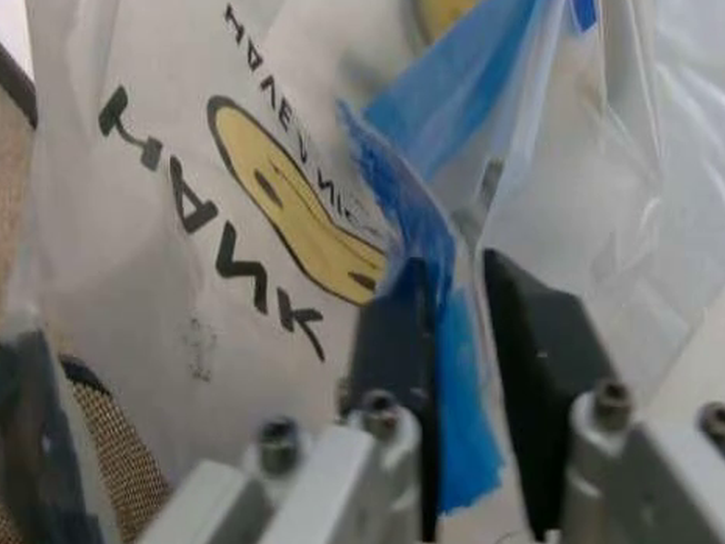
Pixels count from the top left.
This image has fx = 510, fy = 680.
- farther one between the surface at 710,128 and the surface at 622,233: surface at 622,233
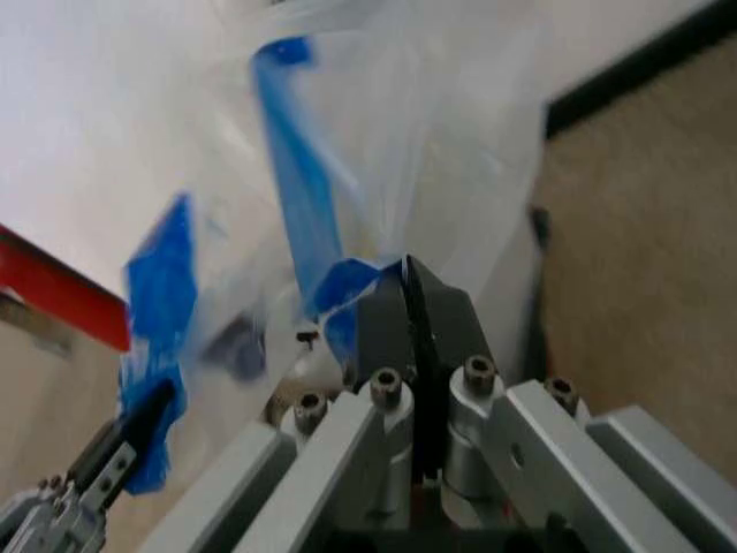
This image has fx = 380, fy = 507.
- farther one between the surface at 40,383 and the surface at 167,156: surface at 40,383
